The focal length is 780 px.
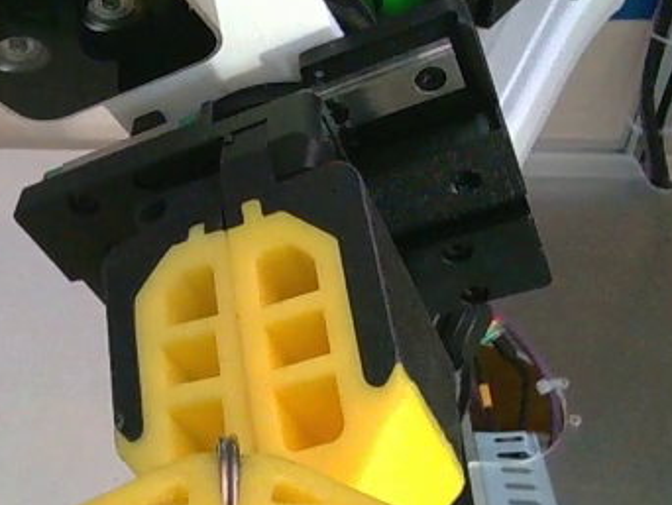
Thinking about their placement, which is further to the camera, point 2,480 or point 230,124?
point 2,480

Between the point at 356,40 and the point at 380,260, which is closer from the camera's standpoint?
the point at 380,260

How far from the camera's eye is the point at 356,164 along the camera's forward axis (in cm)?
16.3

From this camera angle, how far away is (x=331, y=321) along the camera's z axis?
0.406 ft

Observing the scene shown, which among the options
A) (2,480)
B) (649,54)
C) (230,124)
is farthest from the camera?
(649,54)

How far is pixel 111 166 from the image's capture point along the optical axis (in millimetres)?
154

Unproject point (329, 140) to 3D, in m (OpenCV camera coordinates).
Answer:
(-0.001, -0.021, 0.142)

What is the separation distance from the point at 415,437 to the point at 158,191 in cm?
7.1

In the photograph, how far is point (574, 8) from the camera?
43.0 cm

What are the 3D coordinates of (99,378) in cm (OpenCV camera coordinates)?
(-16.4, 8.7, 52.2)

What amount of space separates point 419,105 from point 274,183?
39mm

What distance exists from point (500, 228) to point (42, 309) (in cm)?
47.5

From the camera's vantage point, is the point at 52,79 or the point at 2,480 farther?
the point at 2,480

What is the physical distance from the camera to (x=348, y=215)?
129mm

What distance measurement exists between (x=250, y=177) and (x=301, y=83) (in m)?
0.03

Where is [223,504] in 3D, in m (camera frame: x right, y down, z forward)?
(-0.011, 0.025, 0.078)

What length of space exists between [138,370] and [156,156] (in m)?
0.04

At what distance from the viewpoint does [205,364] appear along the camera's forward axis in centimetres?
13.3

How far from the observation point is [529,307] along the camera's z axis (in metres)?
0.60

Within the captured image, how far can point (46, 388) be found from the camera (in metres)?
0.51

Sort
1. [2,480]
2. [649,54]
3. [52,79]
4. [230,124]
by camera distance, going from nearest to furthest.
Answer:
[52,79] < [230,124] < [2,480] < [649,54]

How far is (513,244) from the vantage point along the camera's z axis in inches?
6.78

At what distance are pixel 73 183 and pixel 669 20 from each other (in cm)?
63.8
